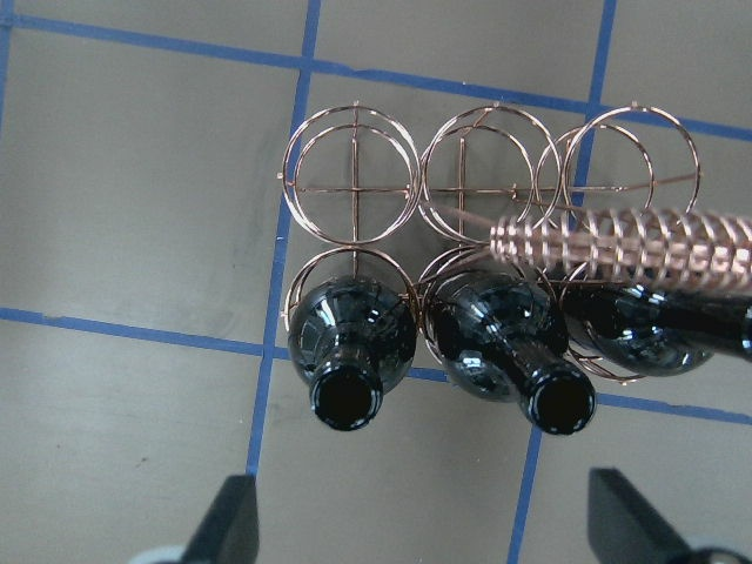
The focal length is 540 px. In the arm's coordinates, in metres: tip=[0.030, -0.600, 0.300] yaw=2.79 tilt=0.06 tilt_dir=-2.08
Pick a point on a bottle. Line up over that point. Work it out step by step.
Bottle: pixel (354, 369)
Going straight down, the gripper lands at: (400, 383)
Offset right in the picture ≈ -0.021 m
Offset up in the picture ≈ 0.025 m
Picture right, in the arm's axes = (cos(yaw), sin(yaw)) = (cos(2.79), sin(2.79)) = (-0.939, 0.344)
Picture up, in the arm's axes = (-sin(yaw), cos(yaw)) = (-0.344, -0.939)
Move = offset right · picture right + offset up · picture up = -0.021 · (-0.939, 0.344) + 0.025 · (-0.344, -0.939) = (0.011, -0.031) m
New position = tip + move = (0.030, -0.600) + (0.011, -0.031) = (0.041, -0.631) m
Distance to move = √(0.011² + (-0.031)²) = 0.033 m
Lined up already (within 0.02 m)? 0.033 ≥ 0.02, so no
